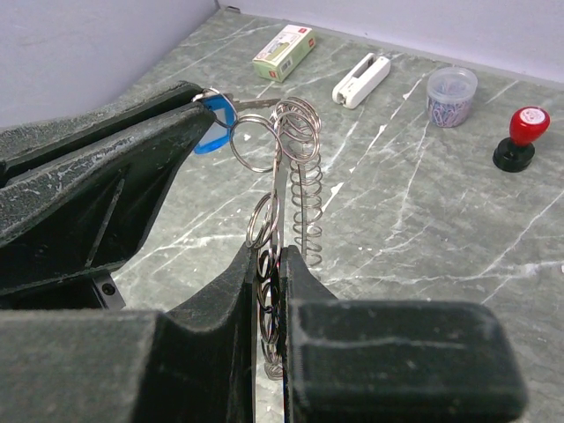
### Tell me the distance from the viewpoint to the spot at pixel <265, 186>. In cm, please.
49 centimetres

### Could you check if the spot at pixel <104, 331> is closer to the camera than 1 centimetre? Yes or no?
no

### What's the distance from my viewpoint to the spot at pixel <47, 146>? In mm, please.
110 millimetres

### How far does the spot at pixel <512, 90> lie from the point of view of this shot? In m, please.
0.48 metres

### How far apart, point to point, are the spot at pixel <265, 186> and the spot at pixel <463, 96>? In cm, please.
28 centimetres

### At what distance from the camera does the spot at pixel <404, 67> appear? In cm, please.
56 centimetres

